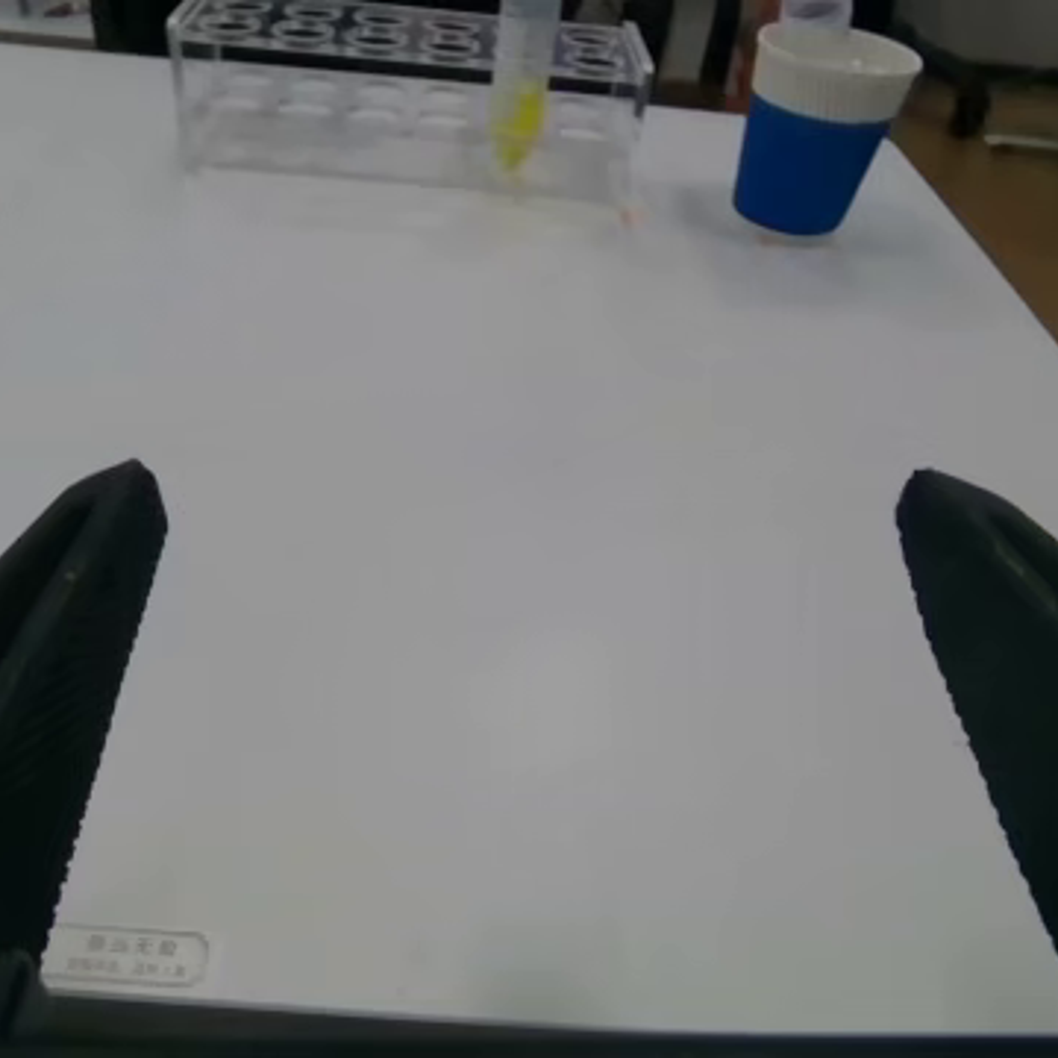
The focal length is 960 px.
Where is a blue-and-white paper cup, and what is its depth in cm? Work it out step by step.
Location: (836, 77)
Endpoints: (748, 120), (879, 140)
Apparent size = √((879 − 748)² + (140 − 120)²) = 133 px
Actual size ≈ 6.2 cm
Distance from the camera = focal length × actual size ÷ apparent size = 960 × 6.2 ÷ 133 = 44.8 cm
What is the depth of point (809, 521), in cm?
33.8
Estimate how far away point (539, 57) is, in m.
0.474
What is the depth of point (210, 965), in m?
0.210
